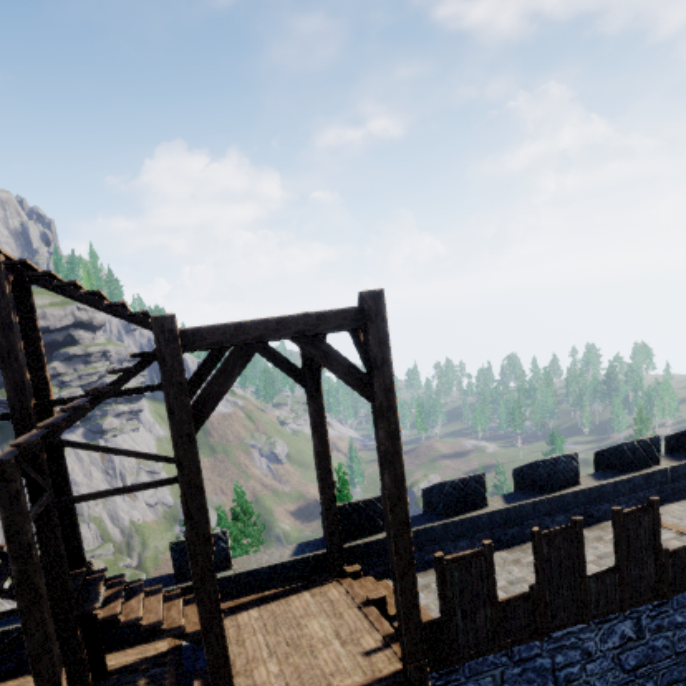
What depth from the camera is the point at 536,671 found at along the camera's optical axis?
10.0 m

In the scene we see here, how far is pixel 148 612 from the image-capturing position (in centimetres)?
904

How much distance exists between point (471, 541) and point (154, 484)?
8.70 m

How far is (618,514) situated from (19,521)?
10.6 m

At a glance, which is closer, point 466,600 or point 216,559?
point 466,600

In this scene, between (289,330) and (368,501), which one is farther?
(368,501)

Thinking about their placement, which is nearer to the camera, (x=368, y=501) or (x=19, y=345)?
(x=19, y=345)

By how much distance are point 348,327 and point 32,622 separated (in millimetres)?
5971

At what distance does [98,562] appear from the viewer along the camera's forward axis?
11.4 metres

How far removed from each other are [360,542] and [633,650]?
614 centimetres

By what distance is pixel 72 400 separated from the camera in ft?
27.4

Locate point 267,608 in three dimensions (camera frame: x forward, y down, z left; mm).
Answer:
(10517, 5631, 1612)

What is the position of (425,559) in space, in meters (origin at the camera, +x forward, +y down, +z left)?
(13.17, 5.58, -2.07)

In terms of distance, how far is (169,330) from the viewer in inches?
270

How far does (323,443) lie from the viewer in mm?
11524

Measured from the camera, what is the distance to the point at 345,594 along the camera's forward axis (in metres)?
10.8

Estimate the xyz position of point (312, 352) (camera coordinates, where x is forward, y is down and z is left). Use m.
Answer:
(7.58, 0.17, 0.47)

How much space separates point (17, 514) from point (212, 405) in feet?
9.63

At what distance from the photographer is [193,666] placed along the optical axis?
9.79 metres

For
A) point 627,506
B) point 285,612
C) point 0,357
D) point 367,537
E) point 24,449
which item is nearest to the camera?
point 24,449

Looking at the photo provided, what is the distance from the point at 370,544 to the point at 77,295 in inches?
342

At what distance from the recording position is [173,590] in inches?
405

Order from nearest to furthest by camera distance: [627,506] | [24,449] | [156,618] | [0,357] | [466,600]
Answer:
[24,449] → [0,357] → [156,618] → [466,600] → [627,506]
